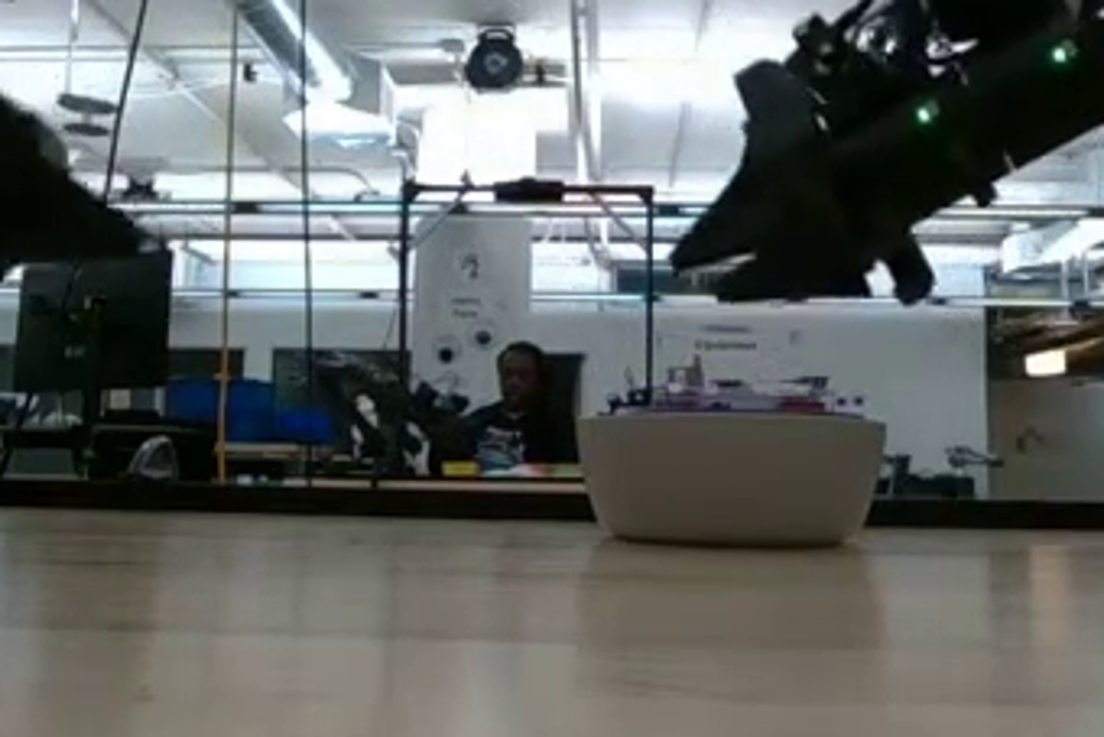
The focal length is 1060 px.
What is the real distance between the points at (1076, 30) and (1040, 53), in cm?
1.6
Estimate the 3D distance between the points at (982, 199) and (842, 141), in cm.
7.0
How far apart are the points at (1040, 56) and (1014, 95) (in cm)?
1.8
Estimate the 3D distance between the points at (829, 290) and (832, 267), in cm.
1.2
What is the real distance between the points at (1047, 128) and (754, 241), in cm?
13.2
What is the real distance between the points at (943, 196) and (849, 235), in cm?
6.9
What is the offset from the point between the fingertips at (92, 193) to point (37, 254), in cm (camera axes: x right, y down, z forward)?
-3.6, 1.5, 3.9
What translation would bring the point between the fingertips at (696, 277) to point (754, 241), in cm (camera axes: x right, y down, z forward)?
1.9, -1.2, -6.2
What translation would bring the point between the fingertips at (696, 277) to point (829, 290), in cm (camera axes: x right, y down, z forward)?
6.7, 0.7, -0.5
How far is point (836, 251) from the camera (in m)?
0.538
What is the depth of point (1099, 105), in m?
0.446
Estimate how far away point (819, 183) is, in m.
0.437
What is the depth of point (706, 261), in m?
0.507
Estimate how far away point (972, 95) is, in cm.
46.8
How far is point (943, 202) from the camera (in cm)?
48.2
